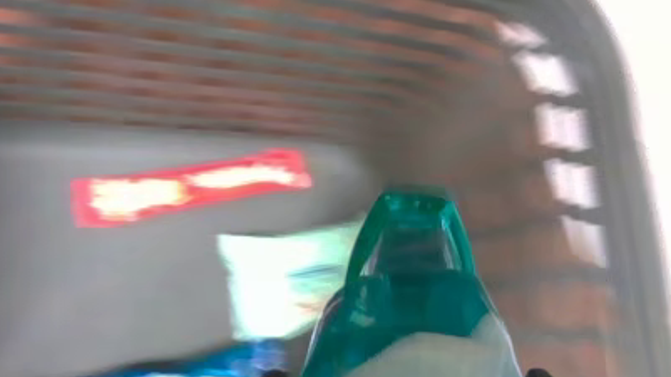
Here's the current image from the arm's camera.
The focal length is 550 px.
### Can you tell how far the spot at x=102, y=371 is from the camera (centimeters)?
I'd estimate 37.1 centimeters.

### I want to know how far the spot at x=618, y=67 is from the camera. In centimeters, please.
It's roughly 29.4 centimeters from the lens.

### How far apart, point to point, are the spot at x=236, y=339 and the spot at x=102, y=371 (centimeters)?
Around 8.9 centimeters.

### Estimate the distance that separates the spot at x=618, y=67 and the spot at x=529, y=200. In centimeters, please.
It comes to 9.4 centimeters.

